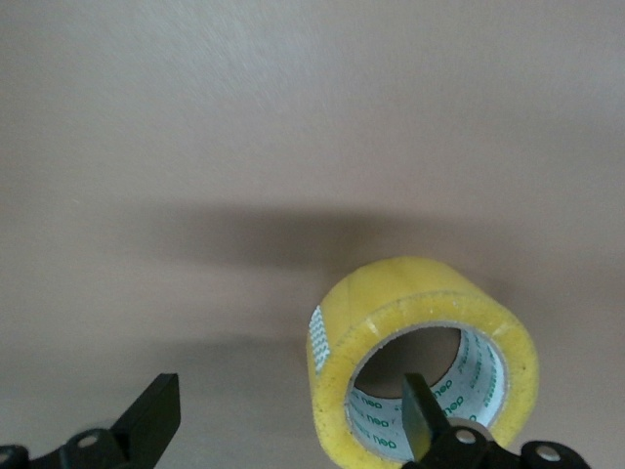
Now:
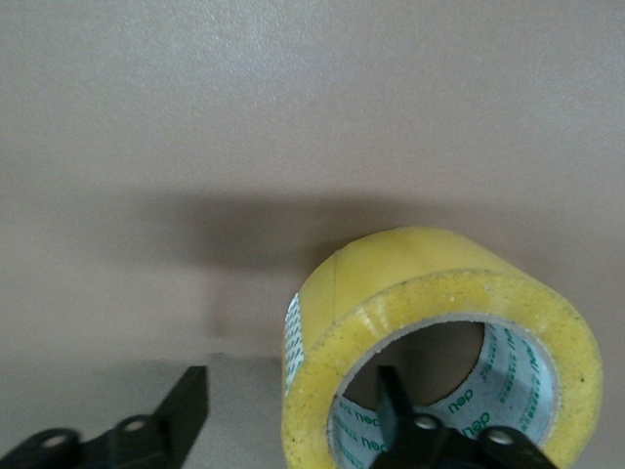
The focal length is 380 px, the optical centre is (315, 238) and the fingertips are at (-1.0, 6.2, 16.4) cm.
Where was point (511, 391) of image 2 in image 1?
[478, 379]
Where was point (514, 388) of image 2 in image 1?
[480, 377]
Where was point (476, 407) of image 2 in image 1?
[453, 393]
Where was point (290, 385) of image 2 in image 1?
[320, 371]
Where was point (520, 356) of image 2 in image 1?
[483, 352]
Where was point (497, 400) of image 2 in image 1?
[469, 386]
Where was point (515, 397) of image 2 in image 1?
[481, 383]
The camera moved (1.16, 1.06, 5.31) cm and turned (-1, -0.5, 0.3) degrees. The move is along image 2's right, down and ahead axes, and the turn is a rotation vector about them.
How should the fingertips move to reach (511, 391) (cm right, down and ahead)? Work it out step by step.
Same point in image 1: (478, 379)
Lens distortion: small
With the camera's turn undone = (478, 379) rotated by (1, 0.5, -0.3) degrees = (482, 371)
Parallax in x = 482 - 511 = -29 px
Pixels from centre = 482 - 315 = 167 px
Depth = (focal length * move right - pixels from centre * move ahead) / parallax = (380 * 1.16 - 167 * 5.31) / (-29) = (440.8 - 886.77) / (-29) = -445.97 / (-29) = 15.4 cm
Right of the camera = (x - centre x) * depth / focal length = (511 - 315) * 15.4 / 380 = 7.9 cm
Down from the camera = (y - centre y) * depth / focal length = (391 - 238) * 15.4 / 380 = 6.2 cm
From the fingertips = (right, down, depth) - fingertips = (7.9, 6.2, 15.4) - (-1.0, 6.2, 16.4) = (8.9, 0.0, -1.0) cm
Between the fingers? no
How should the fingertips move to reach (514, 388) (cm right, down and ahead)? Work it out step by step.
Same point in image 1: (480, 377)
Lens distortion: small
With the camera's turn undone = (480, 377) rotated by (1, 0.5, -0.3) degrees = (484, 369)
Parallax in x = 484 - 514 = -30 px
Pixels from centre = 484 - 315 = 169 px
Depth = (focal length * move right - pixels from centre * move ahead) / parallax = (380 * 1.16 - 169 * 5.31) / (-30) = (440.8 - 897.39) / (-30) = -456.59 / (-30) = 15.2 cm
Right of the camera = (x - centre x) * depth / focal length = (514 - 315) * 15.2 / 380 = 8.0 cm
Down from the camera = (y - centre y) * depth / focal length = (388 - 238) * 15.2 / 380 = 6.0 cm
From the fingertips = (right, down, depth) - fingertips = (8.0, 6.0, 15.2) - (-1.0, 6.2, 16.4) = (9.0, -0.2, -1.2) cm
Between the fingers? no
